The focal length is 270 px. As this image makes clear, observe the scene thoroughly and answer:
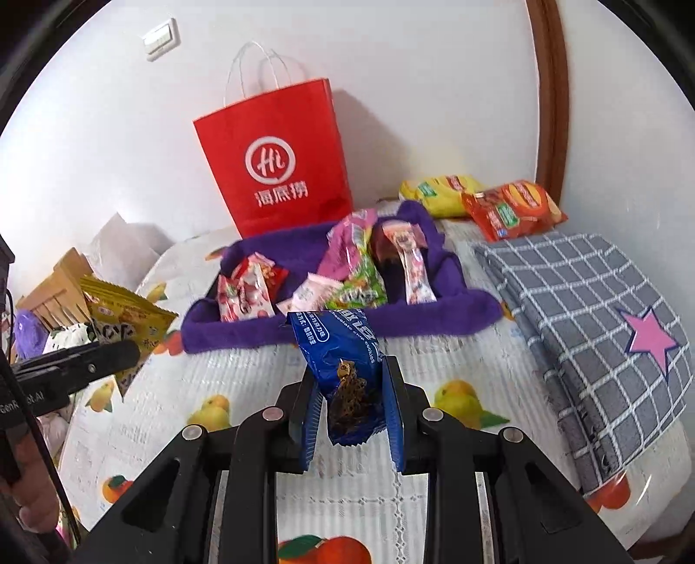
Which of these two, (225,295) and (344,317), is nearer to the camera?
(344,317)

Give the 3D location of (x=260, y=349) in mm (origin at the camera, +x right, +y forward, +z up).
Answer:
(-109, 294, -64)

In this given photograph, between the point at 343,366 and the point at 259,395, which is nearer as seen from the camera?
the point at 343,366

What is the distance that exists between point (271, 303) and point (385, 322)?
15.4 cm

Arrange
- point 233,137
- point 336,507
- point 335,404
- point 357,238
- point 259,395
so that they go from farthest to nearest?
point 233,137
point 357,238
point 259,395
point 336,507
point 335,404

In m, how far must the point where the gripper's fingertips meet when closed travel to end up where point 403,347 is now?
0.148

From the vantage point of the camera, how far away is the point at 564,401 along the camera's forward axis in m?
0.170

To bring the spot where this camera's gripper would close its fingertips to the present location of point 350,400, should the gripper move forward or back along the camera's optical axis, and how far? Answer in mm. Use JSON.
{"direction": "back", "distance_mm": 28}

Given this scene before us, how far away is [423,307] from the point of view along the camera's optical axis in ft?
0.847

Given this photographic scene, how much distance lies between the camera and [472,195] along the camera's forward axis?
391 millimetres

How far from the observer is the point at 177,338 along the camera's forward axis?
1.067ft

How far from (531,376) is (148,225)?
33.81 inches

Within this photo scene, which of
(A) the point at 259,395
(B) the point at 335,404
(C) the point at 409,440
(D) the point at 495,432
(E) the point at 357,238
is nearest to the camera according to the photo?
(C) the point at 409,440

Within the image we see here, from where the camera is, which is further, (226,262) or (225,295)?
(226,262)

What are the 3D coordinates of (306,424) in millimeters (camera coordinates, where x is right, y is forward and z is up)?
(-15, 78, -42)

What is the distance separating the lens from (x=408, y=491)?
161 millimetres

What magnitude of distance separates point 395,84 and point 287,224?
1.131ft

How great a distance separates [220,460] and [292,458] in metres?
0.023

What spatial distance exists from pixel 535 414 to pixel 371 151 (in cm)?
51.6

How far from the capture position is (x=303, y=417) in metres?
0.077

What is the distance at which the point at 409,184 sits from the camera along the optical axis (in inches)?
18.36

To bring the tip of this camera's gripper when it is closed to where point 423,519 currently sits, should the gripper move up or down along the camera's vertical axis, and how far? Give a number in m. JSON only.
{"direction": "down", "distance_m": 0.131}

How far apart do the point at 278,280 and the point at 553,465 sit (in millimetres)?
357

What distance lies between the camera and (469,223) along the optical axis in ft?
1.418

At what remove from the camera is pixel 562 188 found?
1.484 ft

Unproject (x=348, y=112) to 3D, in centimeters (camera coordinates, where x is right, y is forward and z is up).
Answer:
(-1.1, 42.8, 35.0)

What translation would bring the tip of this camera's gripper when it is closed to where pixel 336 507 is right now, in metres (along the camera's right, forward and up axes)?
(-0.015, 0.029, -0.128)
